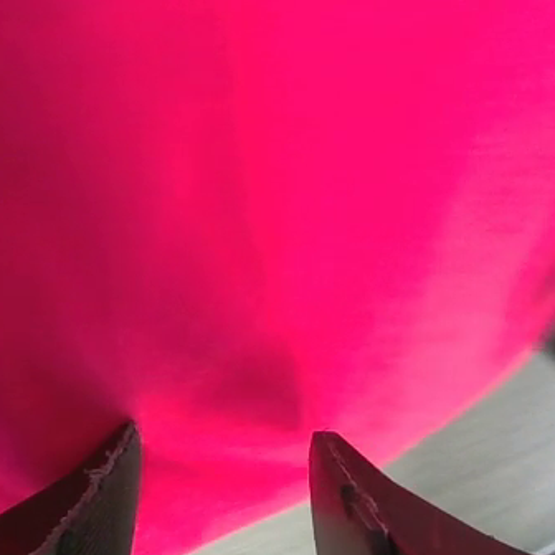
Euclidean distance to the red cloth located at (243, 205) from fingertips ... 5.2 cm
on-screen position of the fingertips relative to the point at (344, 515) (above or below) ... above
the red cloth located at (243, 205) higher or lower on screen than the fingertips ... higher
